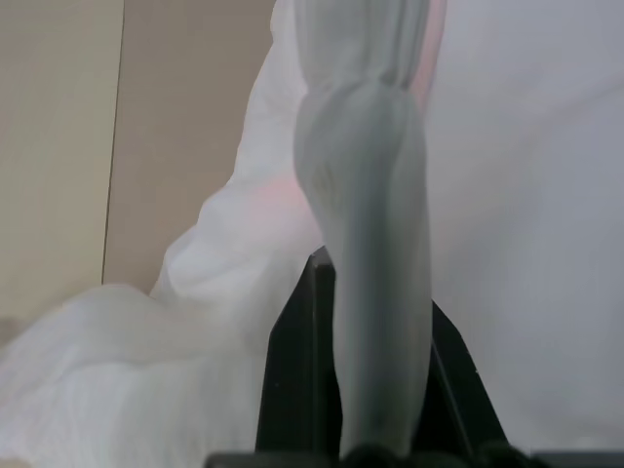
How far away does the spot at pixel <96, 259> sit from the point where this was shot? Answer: 24.3 centimetres
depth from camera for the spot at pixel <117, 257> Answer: 23.4 centimetres
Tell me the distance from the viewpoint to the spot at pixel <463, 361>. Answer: 6.6 centimetres
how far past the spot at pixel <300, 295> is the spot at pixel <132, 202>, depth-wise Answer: 16.7 centimetres
